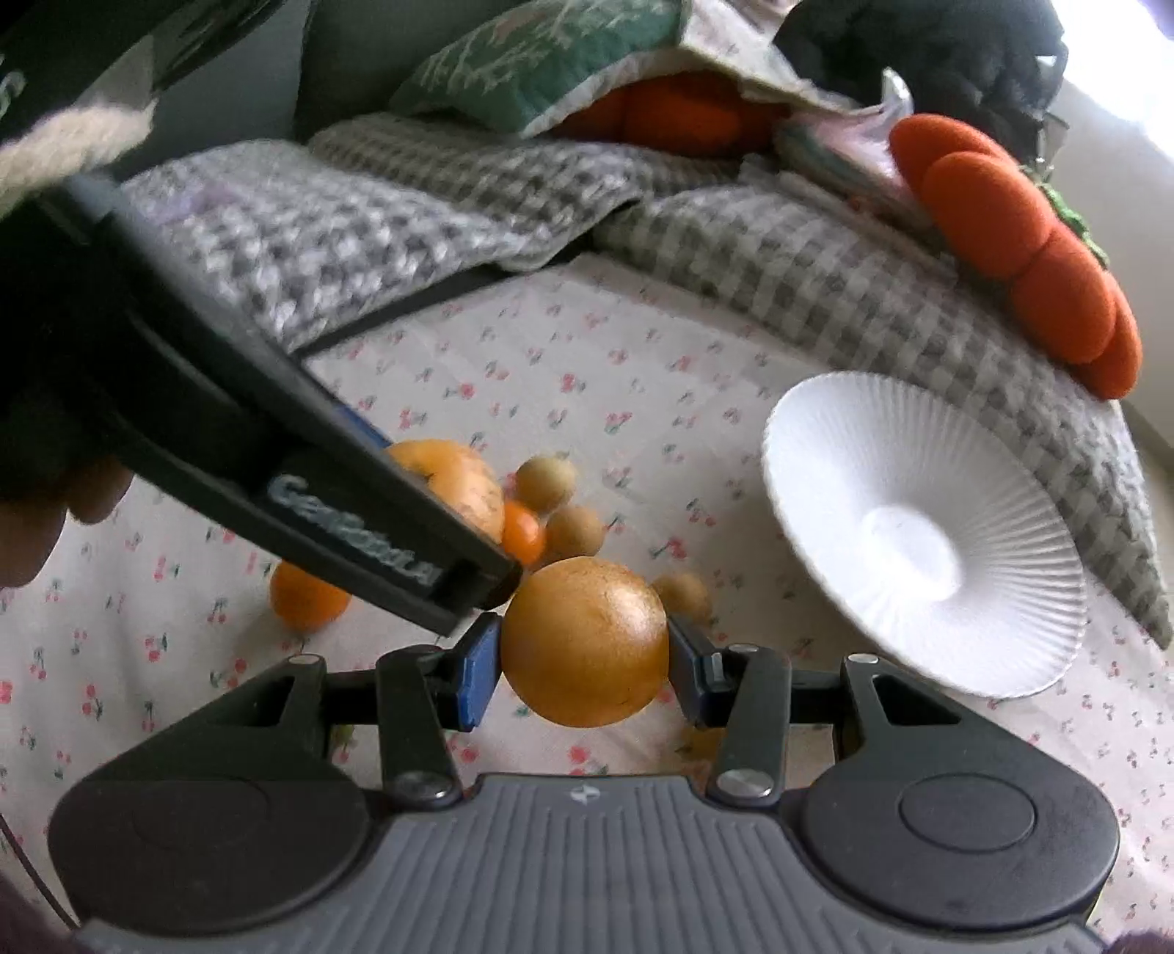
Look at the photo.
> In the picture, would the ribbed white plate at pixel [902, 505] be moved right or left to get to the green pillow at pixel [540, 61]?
left
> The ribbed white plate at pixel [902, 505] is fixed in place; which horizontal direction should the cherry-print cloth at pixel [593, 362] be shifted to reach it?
right
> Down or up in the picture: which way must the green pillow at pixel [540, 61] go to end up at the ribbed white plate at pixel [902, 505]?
down
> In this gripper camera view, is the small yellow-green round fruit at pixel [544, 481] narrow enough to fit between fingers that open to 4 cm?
yes
